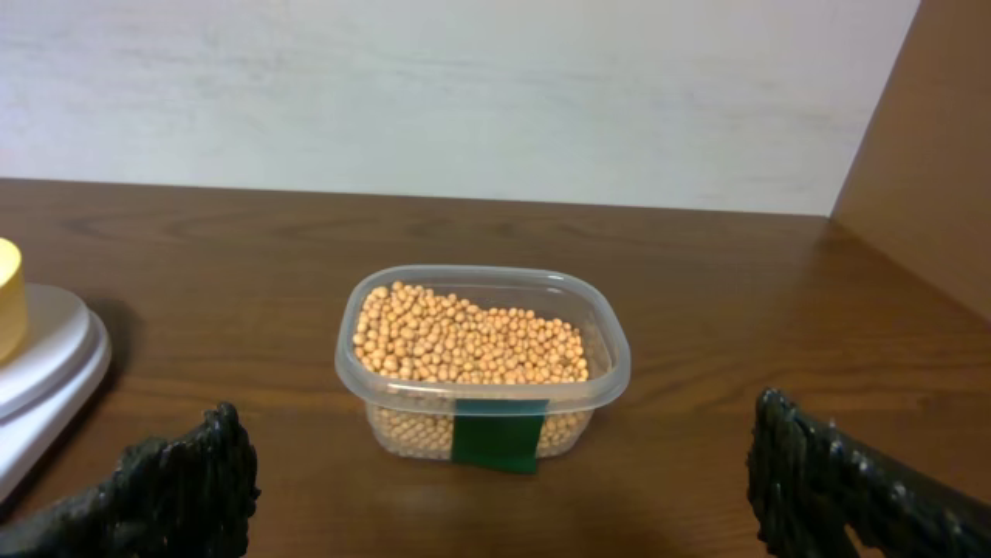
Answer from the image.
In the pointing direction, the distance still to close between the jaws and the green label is 135 mm.
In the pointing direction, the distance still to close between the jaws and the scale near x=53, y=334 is 178 mm.
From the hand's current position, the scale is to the left.
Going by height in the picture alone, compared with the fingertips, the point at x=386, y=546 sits lower.
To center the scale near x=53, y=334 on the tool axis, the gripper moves 259 mm to the left and 81 mm down.
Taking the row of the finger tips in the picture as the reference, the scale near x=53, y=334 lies above it.
